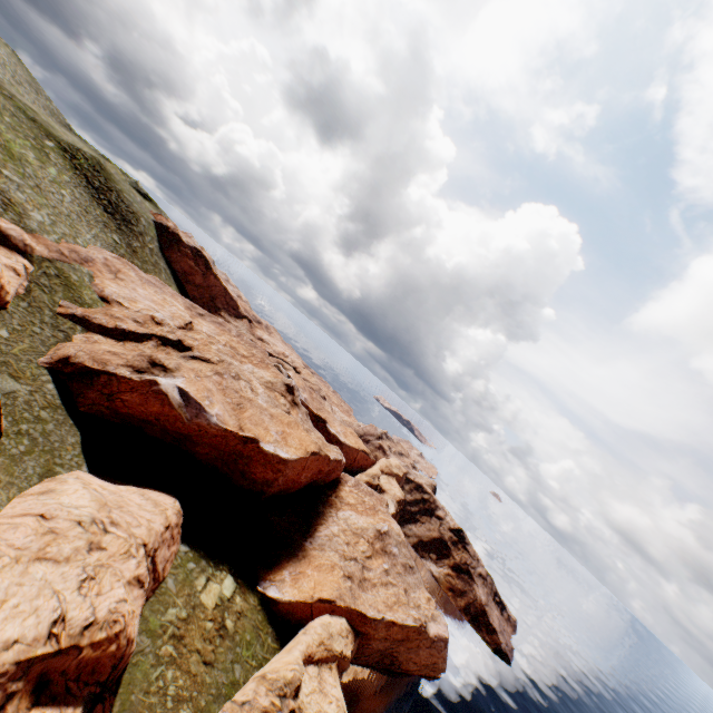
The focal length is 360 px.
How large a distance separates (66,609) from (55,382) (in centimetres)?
1805

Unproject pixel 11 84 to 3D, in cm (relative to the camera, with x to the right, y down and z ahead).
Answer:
(-5725, -4522, 5919)

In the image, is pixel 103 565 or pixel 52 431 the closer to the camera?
pixel 103 565

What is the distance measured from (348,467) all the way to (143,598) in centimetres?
5364

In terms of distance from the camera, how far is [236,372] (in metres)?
45.5

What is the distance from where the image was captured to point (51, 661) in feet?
48.1

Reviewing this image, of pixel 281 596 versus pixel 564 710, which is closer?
pixel 281 596

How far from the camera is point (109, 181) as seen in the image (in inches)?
2266

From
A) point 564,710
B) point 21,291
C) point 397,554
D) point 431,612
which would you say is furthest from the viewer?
point 564,710

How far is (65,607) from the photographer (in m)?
15.9

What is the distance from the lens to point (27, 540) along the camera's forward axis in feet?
56.4

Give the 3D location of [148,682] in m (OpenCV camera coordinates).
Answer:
(-11.64, 18.25, 19.97)

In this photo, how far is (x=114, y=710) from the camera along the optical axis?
1759 centimetres

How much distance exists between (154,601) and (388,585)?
27.4 m

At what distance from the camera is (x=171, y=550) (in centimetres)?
2638

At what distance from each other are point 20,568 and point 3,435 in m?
9.80

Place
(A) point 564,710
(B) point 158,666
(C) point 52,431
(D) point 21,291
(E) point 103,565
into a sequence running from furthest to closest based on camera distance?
(A) point 564,710, (D) point 21,291, (C) point 52,431, (B) point 158,666, (E) point 103,565

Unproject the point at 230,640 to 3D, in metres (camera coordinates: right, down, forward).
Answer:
(-9.57, 21.45, 26.97)

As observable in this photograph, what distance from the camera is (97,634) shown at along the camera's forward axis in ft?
53.3

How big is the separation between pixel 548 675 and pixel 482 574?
77.0ft

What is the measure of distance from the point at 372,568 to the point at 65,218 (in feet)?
185

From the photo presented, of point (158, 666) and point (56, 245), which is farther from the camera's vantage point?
point (56, 245)

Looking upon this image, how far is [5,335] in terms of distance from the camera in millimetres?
26125
